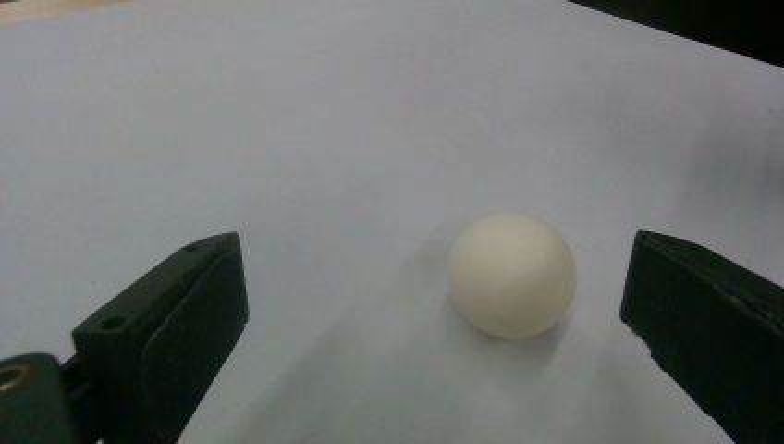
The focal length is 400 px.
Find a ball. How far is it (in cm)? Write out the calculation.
Location: (513, 269)
Endpoints: (450, 275), (575, 275)
Size in pixels = 575 - 450 = 125 px
Physical size ≈ 3.8 cm
Distance from the camera = focal length · physical size / size in pixels = 400 · 3.8 / 125 = 12.2 cm
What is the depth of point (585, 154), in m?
0.22
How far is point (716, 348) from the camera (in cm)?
6.2
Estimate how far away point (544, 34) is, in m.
0.32
